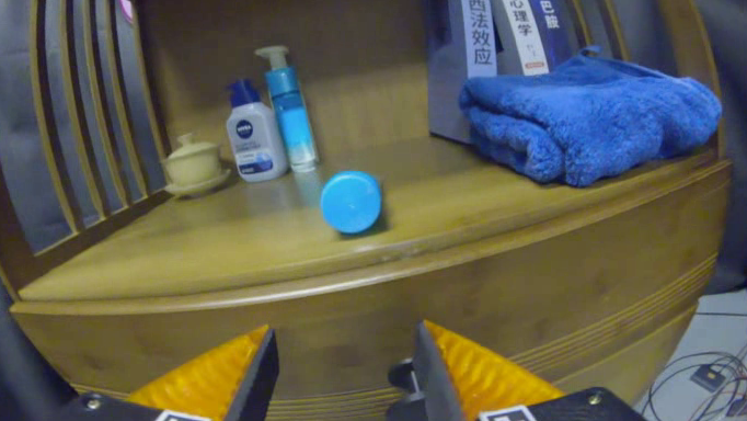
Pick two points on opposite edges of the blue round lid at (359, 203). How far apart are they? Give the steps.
Real span: about 3.2 cm
Edge pixels: (320, 203), (382, 203)
Apparent span = 382 - 320 = 62 px
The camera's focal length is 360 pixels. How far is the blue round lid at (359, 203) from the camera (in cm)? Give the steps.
Depth = focal length * real span / apparent span = 360 * 3.2 / 62 = 18.6 cm
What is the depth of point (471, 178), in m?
0.24
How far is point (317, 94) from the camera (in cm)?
48.8
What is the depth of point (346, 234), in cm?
19.0
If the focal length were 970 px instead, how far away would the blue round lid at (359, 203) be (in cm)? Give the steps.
Depth = focal length * real span / apparent span = 970 * 3.2 / 62 = 50.1 cm
